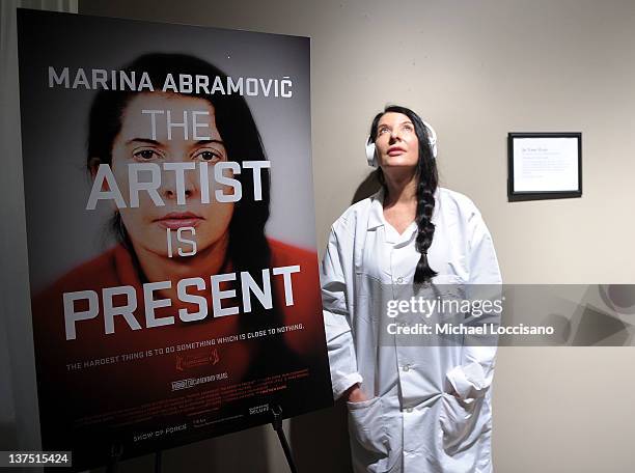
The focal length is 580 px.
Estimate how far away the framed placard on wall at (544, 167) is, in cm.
216.8
